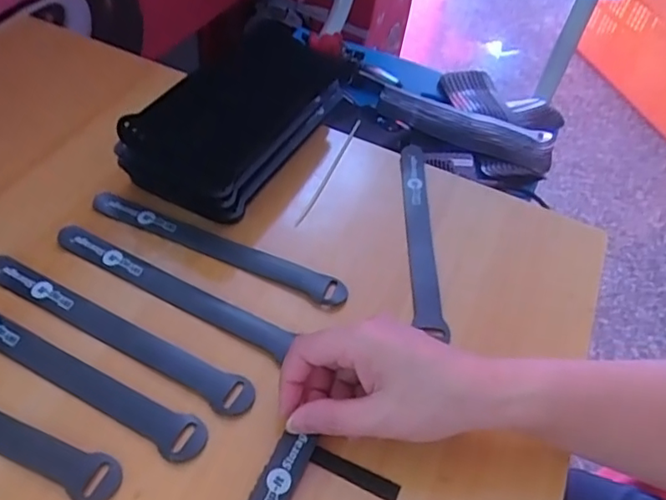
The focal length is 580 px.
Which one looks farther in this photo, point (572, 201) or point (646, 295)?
point (572, 201)

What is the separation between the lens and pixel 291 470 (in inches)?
12.64

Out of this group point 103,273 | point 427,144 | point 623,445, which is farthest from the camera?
point 427,144

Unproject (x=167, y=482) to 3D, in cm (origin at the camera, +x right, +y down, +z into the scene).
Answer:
(-9.0, 12.7, 31.8)

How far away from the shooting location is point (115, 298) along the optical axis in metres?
0.396

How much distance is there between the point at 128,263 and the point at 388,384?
0.215 meters

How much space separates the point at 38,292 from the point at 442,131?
18.52 inches

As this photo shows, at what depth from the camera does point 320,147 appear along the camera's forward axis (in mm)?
558

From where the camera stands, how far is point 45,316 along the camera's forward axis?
38.3 centimetres

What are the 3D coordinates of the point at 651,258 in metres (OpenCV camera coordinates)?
(0.711, 0.020, 1.304)

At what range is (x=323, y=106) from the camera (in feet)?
1.820

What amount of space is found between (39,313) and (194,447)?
5.69 inches

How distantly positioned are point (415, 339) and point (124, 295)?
0.667 feet

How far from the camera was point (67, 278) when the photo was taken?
40.6 centimetres

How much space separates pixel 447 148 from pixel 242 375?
0.389 m

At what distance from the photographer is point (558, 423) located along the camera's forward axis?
0.309m

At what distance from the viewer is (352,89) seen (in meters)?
0.784

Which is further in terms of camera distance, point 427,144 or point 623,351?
point 623,351

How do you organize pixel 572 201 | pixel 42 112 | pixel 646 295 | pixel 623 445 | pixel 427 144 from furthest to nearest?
1. pixel 572 201
2. pixel 646 295
3. pixel 427 144
4. pixel 42 112
5. pixel 623 445

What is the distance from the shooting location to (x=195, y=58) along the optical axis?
3.968ft

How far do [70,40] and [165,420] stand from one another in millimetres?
504

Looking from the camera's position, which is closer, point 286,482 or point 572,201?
point 286,482

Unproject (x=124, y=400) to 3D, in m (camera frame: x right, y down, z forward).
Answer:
(-0.124, 0.090, 0.347)
